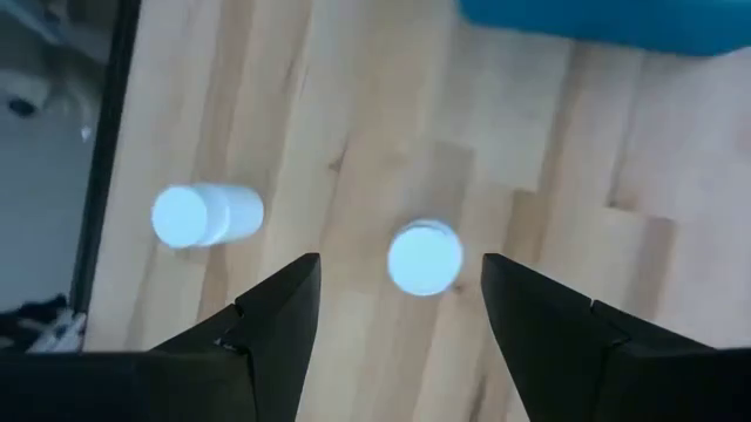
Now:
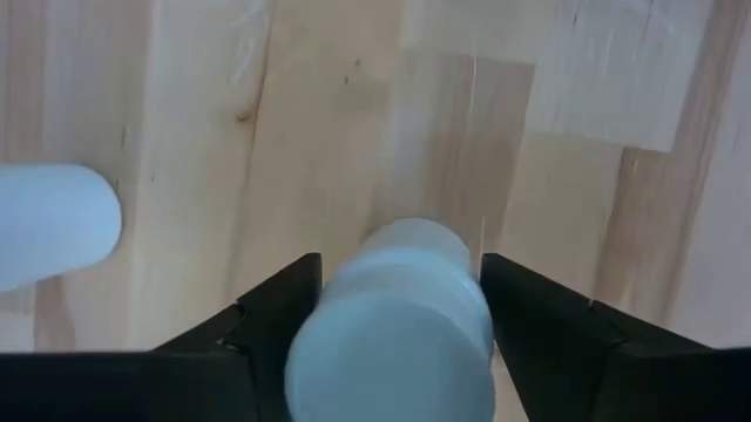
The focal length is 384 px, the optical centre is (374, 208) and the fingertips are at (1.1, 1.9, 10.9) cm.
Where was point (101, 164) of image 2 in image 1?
[256, 186]
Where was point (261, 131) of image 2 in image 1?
[342, 174]
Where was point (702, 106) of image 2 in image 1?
[549, 170]
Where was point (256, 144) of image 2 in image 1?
[339, 181]
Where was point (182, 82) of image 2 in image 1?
[302, 146]
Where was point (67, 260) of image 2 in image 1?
[230, 234]
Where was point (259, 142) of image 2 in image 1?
[341, 180]
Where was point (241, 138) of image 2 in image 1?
[330, 177]
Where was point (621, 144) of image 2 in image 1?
[513, 187]
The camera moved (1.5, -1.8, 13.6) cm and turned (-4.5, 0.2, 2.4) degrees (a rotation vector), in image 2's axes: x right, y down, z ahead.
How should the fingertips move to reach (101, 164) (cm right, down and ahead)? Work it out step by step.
Match in image 1: (256, 186)
Lens distortion: small
Without the rotation = (256, 186) rotated by (4.5, -0.2, -2.4) degrees = (252, 161)
Disparity in x = 252 − 101 = 151 px
Pixels from centre = 252 − 374 = -122 px
Depth = (focal length × move right − pixels from centre × move ahead) / disparity = (384 × 1.5 − (-122) × 13.6) / 151 = (576 − (-1659.2)) / 151 = 2235.2 / 151 = 14.8 cm
Right of the camera ≈ -10.7 cm
Down from the camera ≈ -1.7 cm
From the fingertips = (right, down, depth) − fingertips = (-10.7, -1.7, 14.8) − (1.1, 1.9, 10.9) = (-11.8, -3.6, 3.9) cm
Between the fingers? no
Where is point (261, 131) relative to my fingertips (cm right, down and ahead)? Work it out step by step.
Match in image 1: (342, 174)
Lens distortion: small
Without the rotation = (342, 174) rotated by (4.5, -0.2, -2.4) degrees = (338, 145)
Disparity in x = 338 − 261 = 77 px
Pixels from centre = 338 − 374 = -36 px
Depth = (focal length × move right − pixels from centre × move ahead) / disparity = (384 × 1.5 − (-36) × 13.6) / 77 = (576 − (-489.6)) / 77 = 1065.6 / 77 = 13.8 cm
Right of the camera = (x − centre x) × depth / focal length = (261 − 374) × 13.8 / 384 = -4.1 cm
Down from the camera = (y − centre y) × depth / focal length = (131 − 208) × 13.8 / 384 = -2.8 cm
From the fingertips = (right, down, depth) − fingertips = (-4.1, -2.8, 13.8) − (1.1, 1.9, 10.9) = (-5.2, -4.7, 2.9) cm
Between the fingers? no
